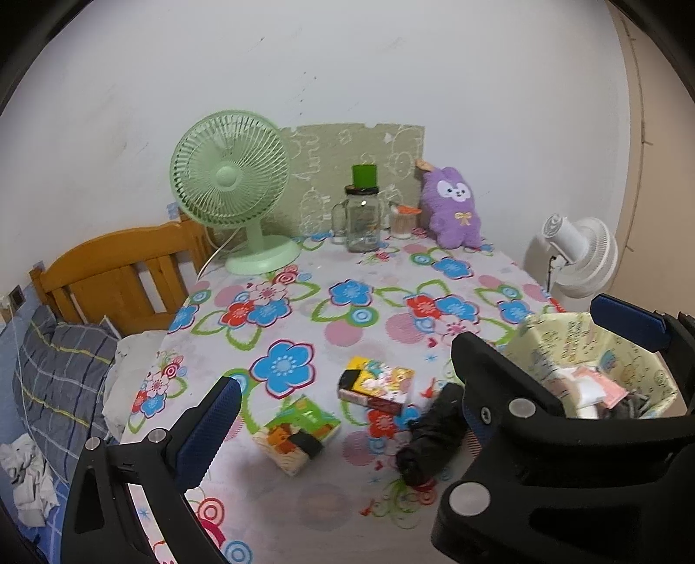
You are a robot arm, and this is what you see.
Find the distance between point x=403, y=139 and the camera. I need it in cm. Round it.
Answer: 56 cm
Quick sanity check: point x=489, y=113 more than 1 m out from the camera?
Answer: no
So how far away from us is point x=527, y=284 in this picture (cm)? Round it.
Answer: 45 cm
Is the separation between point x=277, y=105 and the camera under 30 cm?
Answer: no
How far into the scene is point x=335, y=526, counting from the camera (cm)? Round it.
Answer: 16 cm
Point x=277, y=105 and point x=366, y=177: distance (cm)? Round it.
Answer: 29 cm
